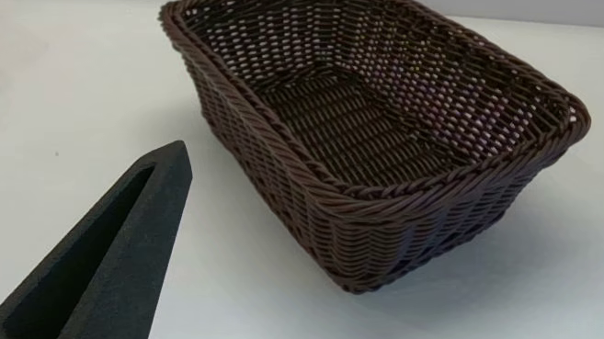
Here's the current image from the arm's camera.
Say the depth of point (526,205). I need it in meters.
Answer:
0.412 m
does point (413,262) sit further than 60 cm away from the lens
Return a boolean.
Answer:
false
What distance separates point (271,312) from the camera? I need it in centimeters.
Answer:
34.7 cm
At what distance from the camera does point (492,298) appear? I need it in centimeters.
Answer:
34.6 cm
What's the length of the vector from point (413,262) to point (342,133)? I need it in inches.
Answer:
6.1 in
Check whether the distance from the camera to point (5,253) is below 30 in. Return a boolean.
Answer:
true
